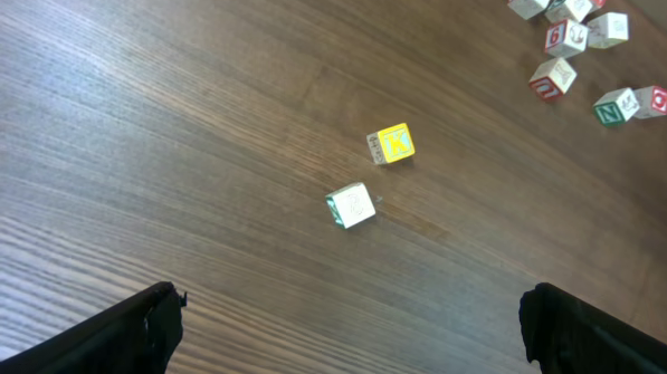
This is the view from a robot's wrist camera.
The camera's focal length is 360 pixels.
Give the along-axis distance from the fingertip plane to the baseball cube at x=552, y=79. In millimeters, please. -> 316 millimeters.
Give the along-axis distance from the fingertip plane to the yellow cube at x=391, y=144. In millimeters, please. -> 230 millimeters.
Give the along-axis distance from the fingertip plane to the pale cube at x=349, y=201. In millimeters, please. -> 195 millimeters.
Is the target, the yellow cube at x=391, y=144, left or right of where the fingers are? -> Right.
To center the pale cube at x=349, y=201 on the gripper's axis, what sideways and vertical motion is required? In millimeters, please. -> 7 millimeters left, 84 millimeters down.
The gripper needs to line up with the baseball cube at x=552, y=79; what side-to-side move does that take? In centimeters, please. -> 21 centimeters right.
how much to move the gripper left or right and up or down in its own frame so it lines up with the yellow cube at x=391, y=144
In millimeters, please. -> 30 millimeters right, 46 millimeters down.
